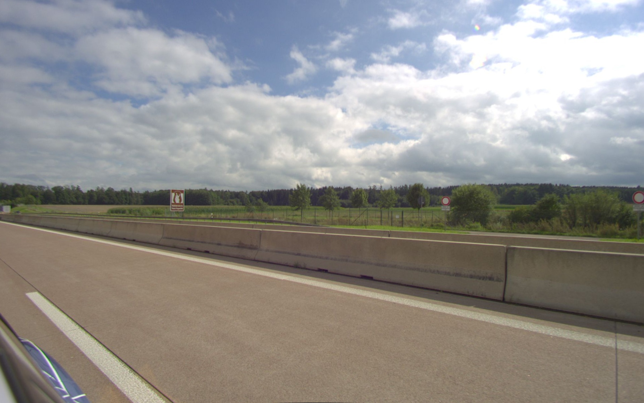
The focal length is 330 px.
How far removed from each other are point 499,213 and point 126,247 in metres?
63.7

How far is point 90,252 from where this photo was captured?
37.3 feet

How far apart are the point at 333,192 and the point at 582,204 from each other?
43.5 meters

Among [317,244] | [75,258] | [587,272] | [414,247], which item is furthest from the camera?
[75,258]

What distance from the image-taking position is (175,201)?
57.1 meters

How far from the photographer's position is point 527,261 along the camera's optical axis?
497cm

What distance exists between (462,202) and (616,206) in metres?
21.3

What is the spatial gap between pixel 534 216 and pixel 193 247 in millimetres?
61990

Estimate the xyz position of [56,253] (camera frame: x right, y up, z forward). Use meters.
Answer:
(-8.78, -1.74, 11.27)

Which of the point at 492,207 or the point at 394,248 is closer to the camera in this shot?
the point at 394,248

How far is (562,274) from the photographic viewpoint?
469 centimetres

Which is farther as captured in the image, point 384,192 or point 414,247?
point 384,192

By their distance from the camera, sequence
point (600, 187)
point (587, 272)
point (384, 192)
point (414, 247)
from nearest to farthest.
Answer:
point (587, 272), point (414, 247), point (600, 187), point (384, 192)

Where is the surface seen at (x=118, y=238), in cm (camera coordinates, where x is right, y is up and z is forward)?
(-932, -173, 1574)

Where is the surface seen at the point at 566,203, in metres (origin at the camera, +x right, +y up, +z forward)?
(41.21, -0.44, 55.41)

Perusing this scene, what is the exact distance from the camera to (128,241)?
48.5ft

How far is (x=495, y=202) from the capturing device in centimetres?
6015

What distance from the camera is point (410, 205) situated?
6927cm

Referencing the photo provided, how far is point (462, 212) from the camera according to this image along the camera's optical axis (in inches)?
2426

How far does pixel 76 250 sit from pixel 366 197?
6343 cm

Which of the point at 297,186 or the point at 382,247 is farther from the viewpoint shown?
the point at 297,186

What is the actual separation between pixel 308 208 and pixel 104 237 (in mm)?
58749

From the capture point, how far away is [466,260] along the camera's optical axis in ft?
18.2
